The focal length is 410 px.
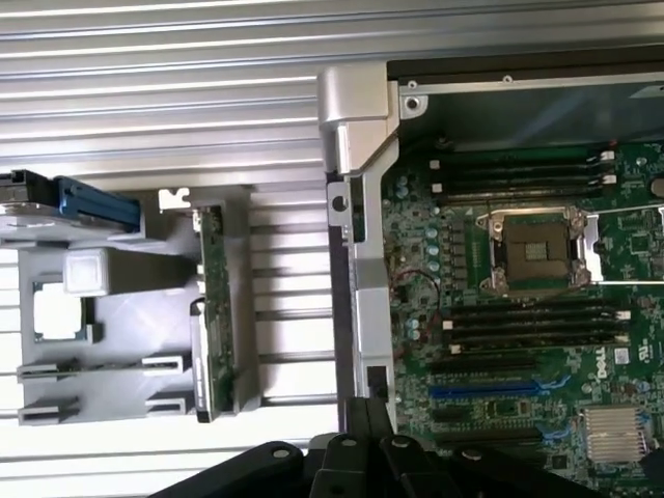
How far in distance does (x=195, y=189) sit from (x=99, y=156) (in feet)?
0.333

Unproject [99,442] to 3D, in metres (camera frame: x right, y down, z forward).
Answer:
(-0.217, 0.177, 0.378)

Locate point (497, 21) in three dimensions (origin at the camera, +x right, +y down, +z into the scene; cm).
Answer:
(16.0, -22.3, 38.8)

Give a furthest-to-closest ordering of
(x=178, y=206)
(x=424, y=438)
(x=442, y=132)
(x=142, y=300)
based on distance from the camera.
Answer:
(x=142, y=300)
(x=424, y=438)
(x=442, y=132)
(x=178, y=206)

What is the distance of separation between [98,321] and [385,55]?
368 millimetres

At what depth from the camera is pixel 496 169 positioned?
0.360 m

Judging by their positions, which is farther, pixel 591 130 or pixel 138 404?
pixel 138 404

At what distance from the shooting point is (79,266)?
0.778 feet

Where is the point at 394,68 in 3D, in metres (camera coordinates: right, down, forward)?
(0.034, -0.097, 0.214)

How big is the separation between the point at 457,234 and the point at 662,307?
0.628 ft

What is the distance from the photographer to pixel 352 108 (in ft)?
0.703

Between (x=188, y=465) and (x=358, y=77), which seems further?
(x=188, y=465)

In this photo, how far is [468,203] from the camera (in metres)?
0.360

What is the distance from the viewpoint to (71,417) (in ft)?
1.206

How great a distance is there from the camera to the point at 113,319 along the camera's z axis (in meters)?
0.376

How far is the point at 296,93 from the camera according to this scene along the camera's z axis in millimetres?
389

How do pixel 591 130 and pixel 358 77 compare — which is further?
pixel 591 130

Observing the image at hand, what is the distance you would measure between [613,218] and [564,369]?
0.140 m

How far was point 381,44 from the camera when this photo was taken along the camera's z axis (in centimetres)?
38.9

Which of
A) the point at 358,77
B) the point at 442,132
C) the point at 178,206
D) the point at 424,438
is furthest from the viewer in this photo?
the point at 424,438

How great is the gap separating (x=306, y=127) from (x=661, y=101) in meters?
0.270

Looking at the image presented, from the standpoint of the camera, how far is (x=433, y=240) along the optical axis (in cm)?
36.0

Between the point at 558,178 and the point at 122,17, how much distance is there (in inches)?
17.32
